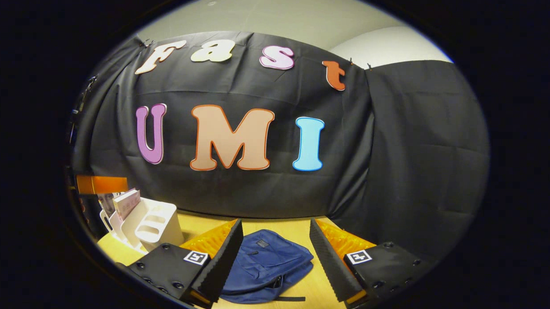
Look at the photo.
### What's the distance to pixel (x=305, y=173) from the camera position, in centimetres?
roughly 71.5 cm

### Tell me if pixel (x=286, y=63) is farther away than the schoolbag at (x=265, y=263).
yes

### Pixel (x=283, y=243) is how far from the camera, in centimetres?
roughly 40.3 cm

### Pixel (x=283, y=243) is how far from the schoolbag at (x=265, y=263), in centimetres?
roughly 11.2 cm

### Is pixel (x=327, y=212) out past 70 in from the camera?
no

